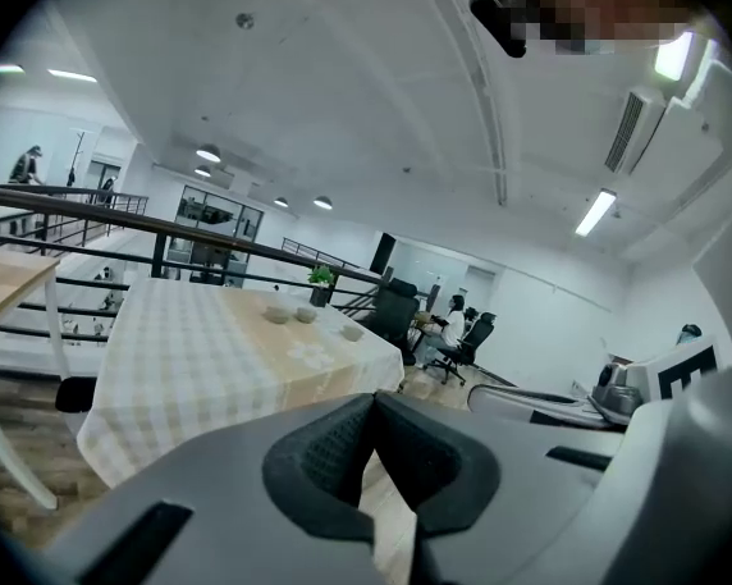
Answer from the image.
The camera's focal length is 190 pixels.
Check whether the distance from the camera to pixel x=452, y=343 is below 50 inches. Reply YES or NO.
NO
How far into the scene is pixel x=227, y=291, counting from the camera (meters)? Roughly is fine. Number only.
0.93
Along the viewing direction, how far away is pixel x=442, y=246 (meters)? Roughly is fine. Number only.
3.95
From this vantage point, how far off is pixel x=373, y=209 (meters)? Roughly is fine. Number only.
4.51
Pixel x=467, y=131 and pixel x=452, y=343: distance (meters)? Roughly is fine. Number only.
3.12
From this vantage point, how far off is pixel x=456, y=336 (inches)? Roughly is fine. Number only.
103
